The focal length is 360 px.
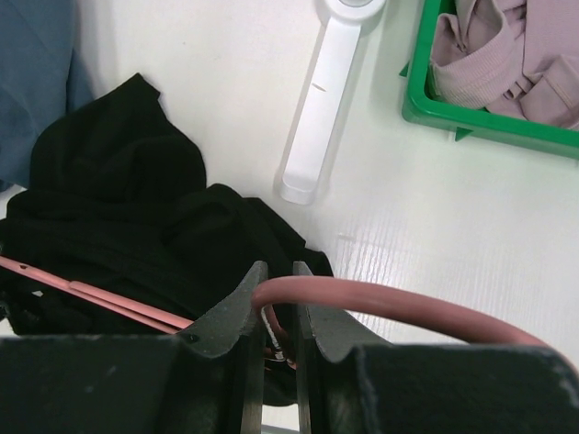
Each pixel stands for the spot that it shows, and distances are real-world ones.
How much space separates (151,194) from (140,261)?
0.068 metres

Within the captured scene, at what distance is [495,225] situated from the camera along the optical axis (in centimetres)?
31.9

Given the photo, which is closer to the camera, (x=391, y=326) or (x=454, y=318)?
(x=454, y=318)

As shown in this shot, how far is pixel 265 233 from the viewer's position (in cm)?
25.2

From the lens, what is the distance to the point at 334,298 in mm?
75

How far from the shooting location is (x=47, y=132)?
27.0 centimetres

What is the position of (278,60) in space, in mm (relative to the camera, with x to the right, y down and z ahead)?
(-10, -140, 322)

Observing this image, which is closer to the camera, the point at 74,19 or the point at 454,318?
the point at 454,318

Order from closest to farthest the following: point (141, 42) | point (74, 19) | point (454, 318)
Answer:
point (454, 318) < point (74, 19) < point (141, 42)

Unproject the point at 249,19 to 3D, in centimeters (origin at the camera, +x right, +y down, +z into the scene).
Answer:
(-3.6, -17.8, 32.4)

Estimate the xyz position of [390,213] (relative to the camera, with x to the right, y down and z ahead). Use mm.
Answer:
(89, -3, 318)

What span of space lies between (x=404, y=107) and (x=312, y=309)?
258mm

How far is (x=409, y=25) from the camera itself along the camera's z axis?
12.88 inches

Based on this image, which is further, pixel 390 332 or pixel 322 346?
pixel 390 332

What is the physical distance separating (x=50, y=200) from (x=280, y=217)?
17.5 cm

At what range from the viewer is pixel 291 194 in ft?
0.951

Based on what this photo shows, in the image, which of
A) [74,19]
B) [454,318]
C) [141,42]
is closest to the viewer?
[454,318]

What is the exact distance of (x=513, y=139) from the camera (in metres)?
0.296

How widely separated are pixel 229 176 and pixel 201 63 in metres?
0.105

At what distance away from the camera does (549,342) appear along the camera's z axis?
31.5 cm

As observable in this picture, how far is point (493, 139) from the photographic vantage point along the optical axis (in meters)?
0.316

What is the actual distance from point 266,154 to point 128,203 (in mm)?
120

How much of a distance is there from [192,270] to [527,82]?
1.042 feet
